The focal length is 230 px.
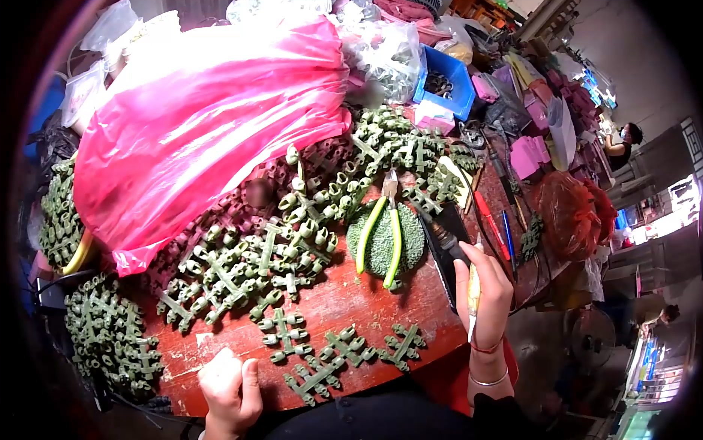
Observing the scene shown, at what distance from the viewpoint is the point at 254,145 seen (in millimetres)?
234

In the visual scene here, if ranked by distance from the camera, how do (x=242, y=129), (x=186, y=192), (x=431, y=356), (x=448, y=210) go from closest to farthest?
(x=242, y=129) < (x=186, y=192) < (x=431, y=356) < (x=448, y=210)

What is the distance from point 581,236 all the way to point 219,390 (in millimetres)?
670

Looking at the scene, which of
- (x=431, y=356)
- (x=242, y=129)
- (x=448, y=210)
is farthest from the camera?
(x=448, y=210)

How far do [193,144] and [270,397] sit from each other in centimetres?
31.3

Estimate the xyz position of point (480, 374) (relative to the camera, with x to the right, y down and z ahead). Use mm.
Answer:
(192, 231, 248)

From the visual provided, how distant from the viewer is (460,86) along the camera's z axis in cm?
41.1

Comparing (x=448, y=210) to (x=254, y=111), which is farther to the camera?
(x=448, y=210)

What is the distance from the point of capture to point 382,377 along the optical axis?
25.6cm

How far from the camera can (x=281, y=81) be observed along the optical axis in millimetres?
233

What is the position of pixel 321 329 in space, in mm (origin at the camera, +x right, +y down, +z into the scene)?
(-39, 136, 264)

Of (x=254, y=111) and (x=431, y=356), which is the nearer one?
(x=254, y=111)

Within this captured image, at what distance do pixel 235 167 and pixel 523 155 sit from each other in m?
0.553

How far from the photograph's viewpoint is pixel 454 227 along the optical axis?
33.7cm

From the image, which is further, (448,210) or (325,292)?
(448,210)

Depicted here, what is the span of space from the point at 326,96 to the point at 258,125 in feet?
0.273

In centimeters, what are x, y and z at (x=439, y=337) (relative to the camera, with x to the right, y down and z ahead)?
(12.5, 17.0, 28.6)

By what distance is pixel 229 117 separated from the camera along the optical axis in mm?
203

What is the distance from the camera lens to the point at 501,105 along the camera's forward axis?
38.9 centimetres

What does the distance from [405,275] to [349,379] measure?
6.36 inches

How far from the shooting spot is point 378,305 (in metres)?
0.287

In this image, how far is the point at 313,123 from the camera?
0.743 ft

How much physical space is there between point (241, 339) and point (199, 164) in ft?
0.690
